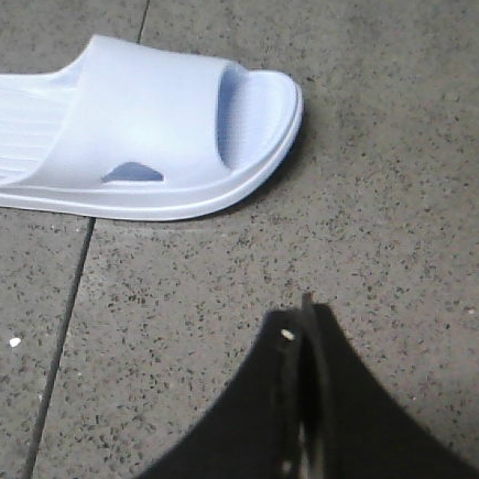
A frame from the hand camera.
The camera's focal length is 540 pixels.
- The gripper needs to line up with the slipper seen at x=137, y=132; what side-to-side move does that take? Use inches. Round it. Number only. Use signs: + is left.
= +3
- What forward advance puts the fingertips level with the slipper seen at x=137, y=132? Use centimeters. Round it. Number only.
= 18
